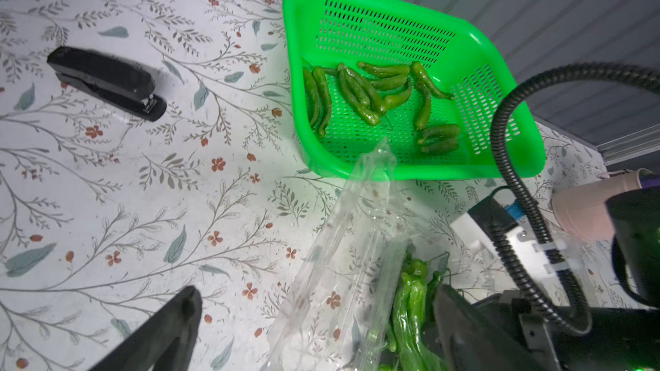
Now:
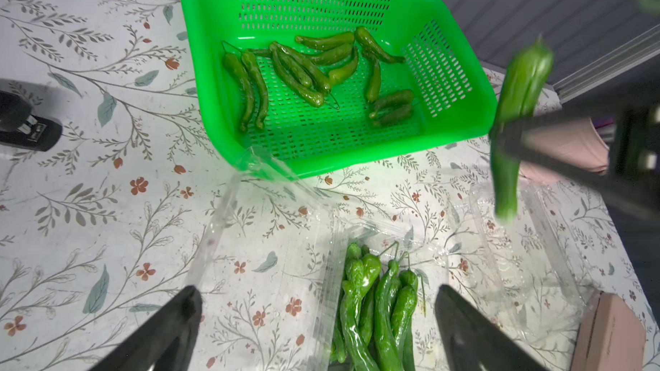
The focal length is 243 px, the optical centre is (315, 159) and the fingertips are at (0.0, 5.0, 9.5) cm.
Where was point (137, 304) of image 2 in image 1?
[205, 264]
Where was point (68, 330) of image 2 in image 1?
[151, 273]
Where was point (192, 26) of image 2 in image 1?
[291, 41]
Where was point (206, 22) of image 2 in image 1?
[299, 39]
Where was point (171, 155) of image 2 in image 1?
[246, 143]
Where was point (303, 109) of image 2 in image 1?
[358, 125]
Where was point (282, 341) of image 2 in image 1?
[321, 330]
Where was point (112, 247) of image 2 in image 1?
[191, 211]
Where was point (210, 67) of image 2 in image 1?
[302, 75]
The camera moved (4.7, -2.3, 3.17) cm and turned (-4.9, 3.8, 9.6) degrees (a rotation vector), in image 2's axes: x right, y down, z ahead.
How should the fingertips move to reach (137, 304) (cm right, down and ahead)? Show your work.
Match in image 1: (205, 264)
Lens distortion: small
Without the rotation = (205, 264) rotated by (4.9, -3.8, -9.6) degrees = (207, 261)
Disparity in x = 207 − 137 = 70 px
Pixels from centre = 207 − 315 = -108 px
Depth = (focal length × move right − pixels from centre × move ahead) / disparity = (243 × 4.7 − (-108) × 3.17) / 70 = (1142.1 − (-342.36)) / 70 = 1484.46 / 70 = 21.2 cm
Right of the camera ≈ -15.6 cm
Down from the camera ≈ 11.9 cm
From the fingertips = (right, down, depth) − fingertips = (-15.6, 11.9, 21.2) − (0.0, 5.0, 9.5) = (-15.6, 6.9, 11.7) cm
Is that point where the fingertips would close? no
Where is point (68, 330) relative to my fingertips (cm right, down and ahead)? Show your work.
Match in image 1: (151, 273)
Lens distortion: small
Without the rotation = (151, 273) rotated by (4.9, -3.8, -9.6) degrees = (154, 280)
Disparity in x = 154 − 68 = 86 px
Pixels from centre = 154 − 315 = -161 px
Depth = (focal length × move right − pixels from centre × move ahead) / disparity = (243 × 4.7 − (-161) × 3.17) / 86 = (1142.1 − (-510.37)) / 86 = 1652.47 / 86 = 19.2 cm
Right of the camera ≈ -19.6 cm
Down from the camera ≈ 12.7 cm
From the fingertips = (right, down, depth) − fingertips = (-19.6, 12.7, 19.2) − (0.0, 5.0, 9.5) = (-19.6, 7.7, 9.7) cm
Is that point where the fingertips would close? no
